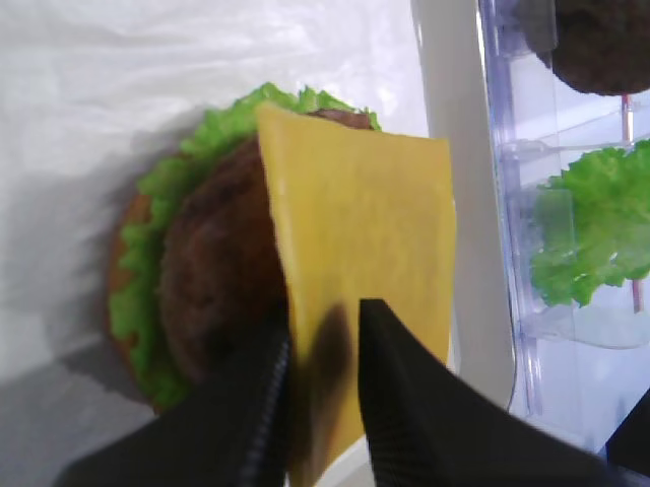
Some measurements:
[request] What is the depth gap between the gripper fingertips and the square orange-yellow cheese slice at <354, 222>, along the approach direction only (cm)? Round it.
[reply] 1 centimeter
[request] Which direction along the image's vertical axis must the gripper shift to point at the square orange-yellow cheese slice at <354, 222>?
[A] up
[B] down
[reply] A
